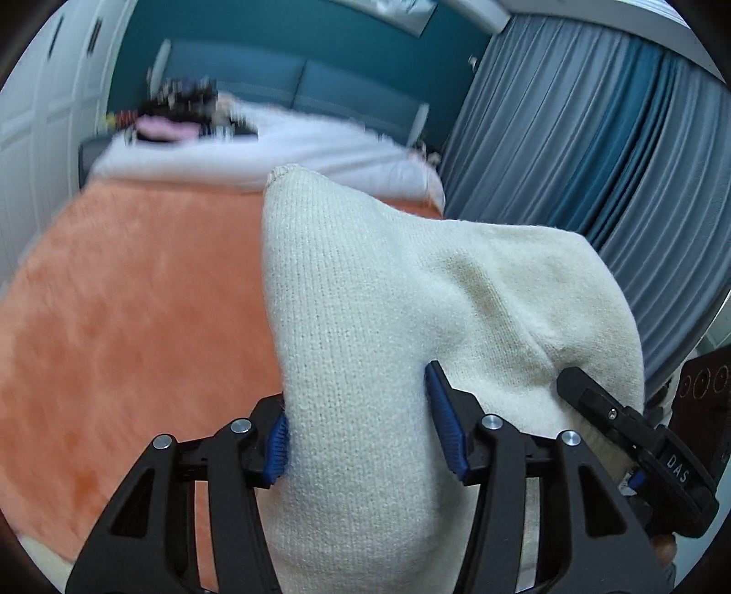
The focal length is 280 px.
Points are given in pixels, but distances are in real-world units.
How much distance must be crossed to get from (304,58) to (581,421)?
2.050 metres

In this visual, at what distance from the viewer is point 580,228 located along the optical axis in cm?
125.6

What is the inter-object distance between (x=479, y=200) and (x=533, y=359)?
6.696 feet

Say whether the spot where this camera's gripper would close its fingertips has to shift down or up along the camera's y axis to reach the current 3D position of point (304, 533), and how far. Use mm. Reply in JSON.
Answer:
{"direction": "down", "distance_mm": 43}

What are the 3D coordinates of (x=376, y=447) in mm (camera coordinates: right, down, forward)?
(4, 51, 87)

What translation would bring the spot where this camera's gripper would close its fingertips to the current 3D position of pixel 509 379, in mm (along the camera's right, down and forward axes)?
(82, 11, 9)

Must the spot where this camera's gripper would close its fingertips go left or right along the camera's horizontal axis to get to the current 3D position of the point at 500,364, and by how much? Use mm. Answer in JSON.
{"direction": "right", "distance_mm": 76}

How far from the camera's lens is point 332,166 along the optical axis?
1112 mm

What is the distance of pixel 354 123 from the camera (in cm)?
169.1

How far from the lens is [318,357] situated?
101 millimetres

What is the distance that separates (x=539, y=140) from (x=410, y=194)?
1019mm

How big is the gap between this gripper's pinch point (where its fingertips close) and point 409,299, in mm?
40

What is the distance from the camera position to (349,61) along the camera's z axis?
4.620ft

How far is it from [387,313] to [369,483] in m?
0.069

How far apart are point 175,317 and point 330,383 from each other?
1.585 feet

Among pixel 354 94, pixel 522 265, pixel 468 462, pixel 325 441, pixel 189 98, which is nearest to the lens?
pixel 468 462

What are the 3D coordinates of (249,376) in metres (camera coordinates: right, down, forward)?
(-0.187, 0.128, 0.422)

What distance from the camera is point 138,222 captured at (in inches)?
22.77

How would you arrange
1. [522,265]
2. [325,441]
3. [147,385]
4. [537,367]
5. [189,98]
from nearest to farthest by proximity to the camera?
[325,441] → [537,367] → [522,265] → [147,385] → [189,98]

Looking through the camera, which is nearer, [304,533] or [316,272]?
[304,533]

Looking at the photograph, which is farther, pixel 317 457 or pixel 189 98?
pixel 189 98

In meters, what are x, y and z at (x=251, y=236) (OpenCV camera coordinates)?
(-0.310, -0.171, 0.725)

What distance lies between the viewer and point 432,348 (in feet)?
0.419

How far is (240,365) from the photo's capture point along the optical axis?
0.431 meters

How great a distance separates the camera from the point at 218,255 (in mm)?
615

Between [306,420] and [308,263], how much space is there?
63 millimetres

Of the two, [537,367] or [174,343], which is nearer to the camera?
[537,367]
